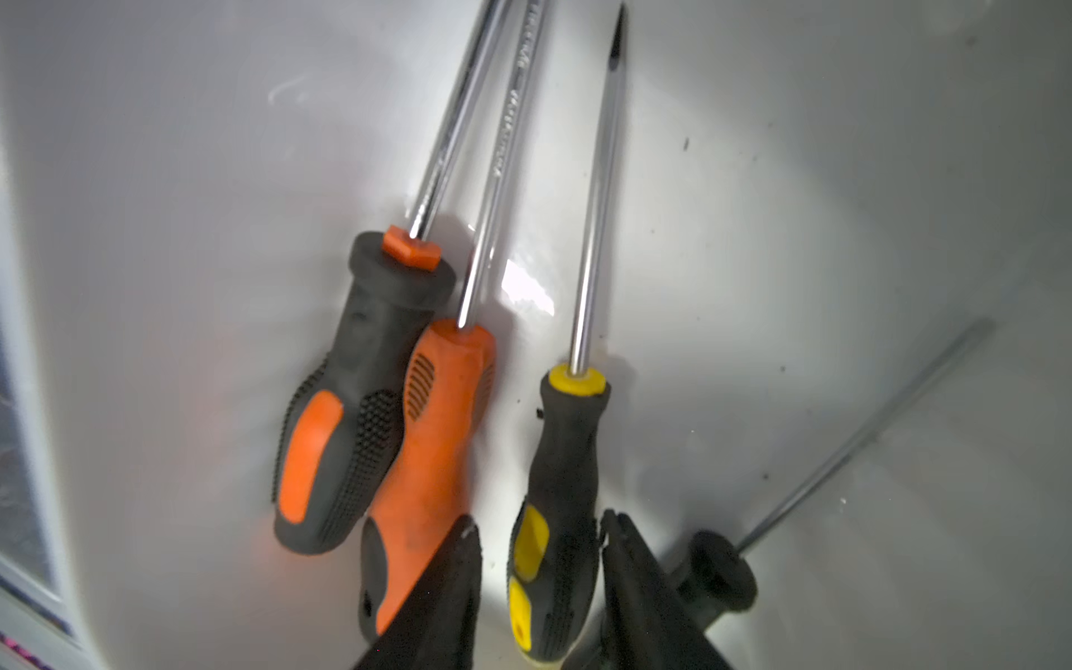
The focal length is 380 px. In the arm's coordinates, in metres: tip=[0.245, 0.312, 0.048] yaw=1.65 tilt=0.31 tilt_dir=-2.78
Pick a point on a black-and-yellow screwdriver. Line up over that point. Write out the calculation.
Black-and-yellow screwdriver: pixel (563, 464)
Going straight down, the gripper lands at: (541, 519)
Error right in the picture ≈ 0.005 m
Error up in the picture ≈ 0.016 m
Picture right, in the arm's axes = (cos(yaw), sin(yaw)) = (cos(1.65), sin(1.65)) = (-0.079, 0.997)
Picture up, in the arm's axes = (-sin(yaw), cos(yaw)) = (-0.997, -0.079)
Move = error right × picture right + error up × picture up = 0.005 × (-0.079, 0.997) + 0.016 × (-0.997, -0.079) = (-0.016, 0.004) m
New position = tip + move = (0.245, 0.312) + (-0.016, 0.004) = (0.229, 0.316) m
Distance to move = √((-0.016)² + 0.004²) = 0.016 m
Lined up before moving (within 0.02 m)? 0.016 < 0.02, so yes
